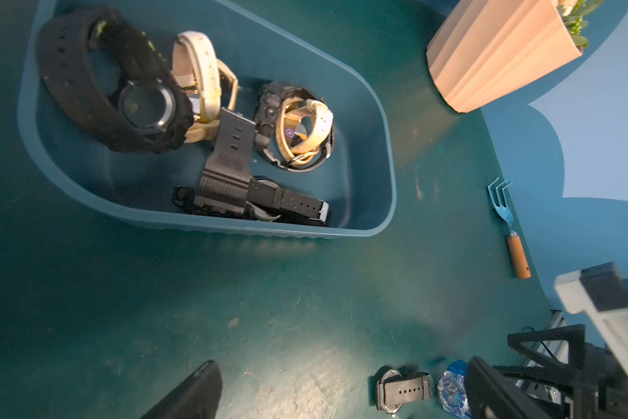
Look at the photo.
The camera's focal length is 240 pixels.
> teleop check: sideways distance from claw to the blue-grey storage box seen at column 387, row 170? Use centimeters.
4.4 cm to the right or so.
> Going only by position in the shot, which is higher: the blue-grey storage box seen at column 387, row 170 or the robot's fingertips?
The blue-grey storage box seen at column 387, row 170 is higher in the shot.
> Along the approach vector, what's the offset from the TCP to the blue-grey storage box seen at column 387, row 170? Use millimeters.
Still 178 mm.
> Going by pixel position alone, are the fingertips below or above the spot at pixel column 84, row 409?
The fingertips appear above the spot at pixel column 84, row 409 in the picture.
